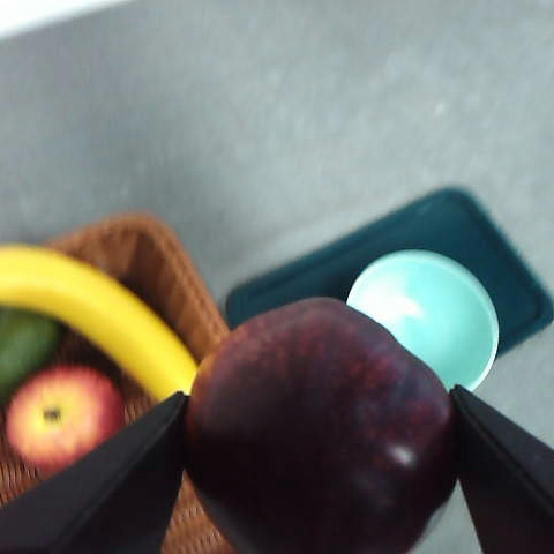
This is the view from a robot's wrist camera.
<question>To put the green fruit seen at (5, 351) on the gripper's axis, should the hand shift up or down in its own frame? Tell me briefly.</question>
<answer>The gripper should go down.</answer>
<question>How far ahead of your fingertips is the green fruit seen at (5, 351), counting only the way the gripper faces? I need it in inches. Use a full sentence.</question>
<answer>The fingertips would draw level with the green fruit seen at (5, 351) after a forward move of 8.2 inches.</answer>
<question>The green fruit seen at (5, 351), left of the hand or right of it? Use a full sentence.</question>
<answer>Measured against the claw, the green fruit seen at (5, 351) lies left.</answer>
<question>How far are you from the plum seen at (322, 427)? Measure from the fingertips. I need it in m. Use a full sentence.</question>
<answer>The straight-line distance between the gripper tips and the plum seen at (322, 427) is 0.030 meters.</answer>
